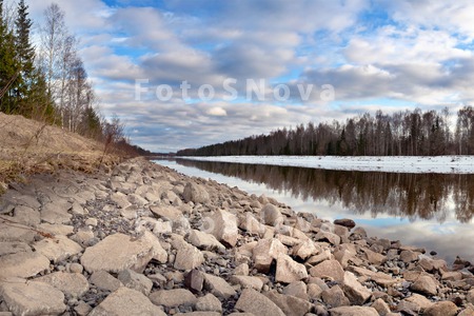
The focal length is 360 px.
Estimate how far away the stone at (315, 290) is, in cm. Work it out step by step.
Endpoints: (313, 283), (313, 299)
Real size ≈ 18.1 cm
Size in pixels = 299 - 283 = 16 px
Depth = focal length × real size / size in pixels = 360 × 18.1 / 16 = 407.3 cm
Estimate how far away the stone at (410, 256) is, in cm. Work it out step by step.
Endpoints: (399, 256), (418, 256)
Real size ≈ 34.9 cm
Size in pixels = 418 - 399 = 19 px
Depth = focal length × real size / size in pixels = 360 × 34.9 / 19 = 661.3 cm
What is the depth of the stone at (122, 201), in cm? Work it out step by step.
Endpoints: (113, 192), (128, 207)
Real size ≈ 35.2 cm
Size in pixels = √((128 - 113)² + (207 - 192)²) = 21 px
Depth = focal length × real size / size in pixels = 360 × 35.2 / 21 = 603.4 cm
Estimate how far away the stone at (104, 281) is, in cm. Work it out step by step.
Endpoints: (92, 273), (116, 289)
Real size ≈ 26.2 cm
Size in pixels = √((116 - 92)² + (289 - 273)²) = 29 px
Depth = focal length × real size / size in pixels = 360 × 26.2 / 29 = 325.2 cm
